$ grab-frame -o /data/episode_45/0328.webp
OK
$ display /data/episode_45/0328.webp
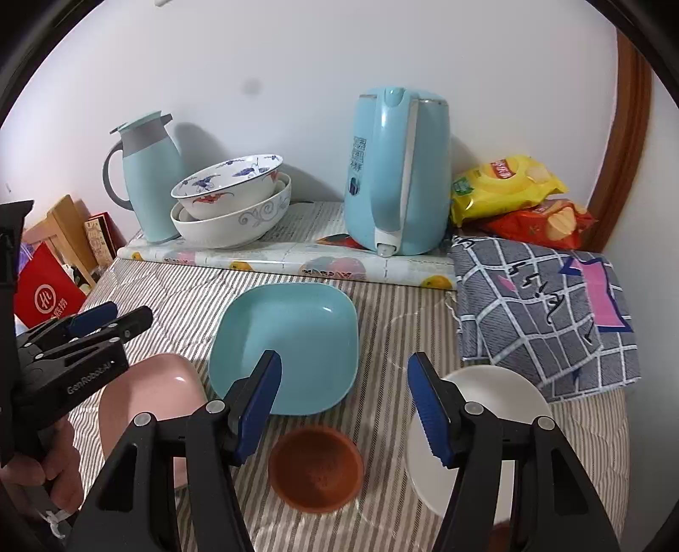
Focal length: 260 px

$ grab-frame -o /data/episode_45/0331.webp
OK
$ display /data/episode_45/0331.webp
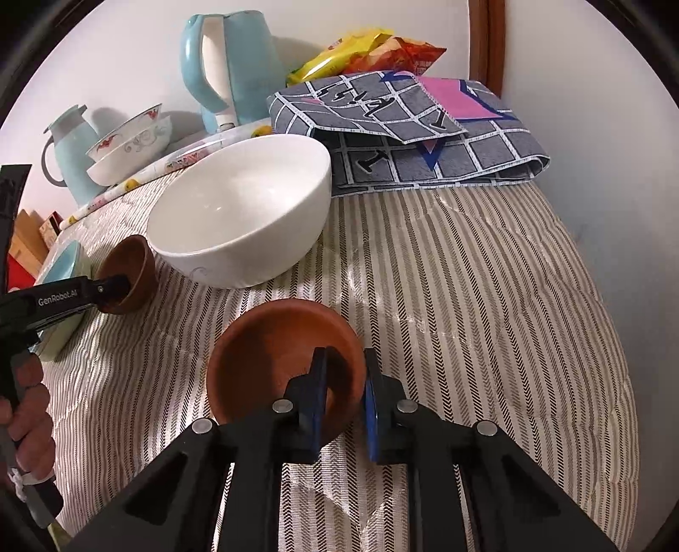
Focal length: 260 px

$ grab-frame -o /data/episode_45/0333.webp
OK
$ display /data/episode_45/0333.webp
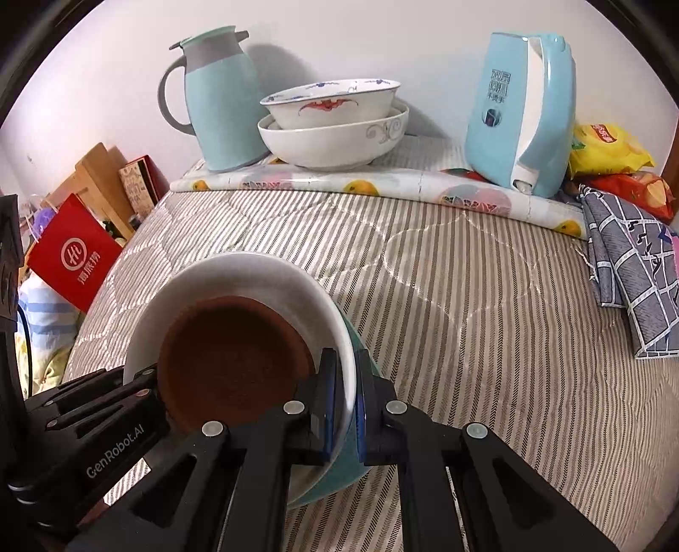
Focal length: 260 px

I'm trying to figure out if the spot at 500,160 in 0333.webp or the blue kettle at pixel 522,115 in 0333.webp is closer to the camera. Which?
the blue kettle at pixel 522,115 in 0333.webp
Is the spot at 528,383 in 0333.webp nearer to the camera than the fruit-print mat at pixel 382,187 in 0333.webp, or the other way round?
the spot at 528,383 in 0333.webp
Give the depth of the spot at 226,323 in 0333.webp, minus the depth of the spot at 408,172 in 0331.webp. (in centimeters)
-9.1 centimeters
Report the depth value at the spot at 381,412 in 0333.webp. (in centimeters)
7.7 centimeters
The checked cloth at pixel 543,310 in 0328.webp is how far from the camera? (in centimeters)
22.2 centimeters
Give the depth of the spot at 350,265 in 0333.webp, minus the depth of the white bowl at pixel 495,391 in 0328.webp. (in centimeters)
5.7 centimeters
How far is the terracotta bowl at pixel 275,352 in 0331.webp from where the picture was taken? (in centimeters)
12.1 centimeters
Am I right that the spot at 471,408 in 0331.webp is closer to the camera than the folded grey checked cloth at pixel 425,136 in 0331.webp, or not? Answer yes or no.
yes
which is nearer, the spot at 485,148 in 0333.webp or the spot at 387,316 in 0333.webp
the spot at 387,316 in 0333.webp
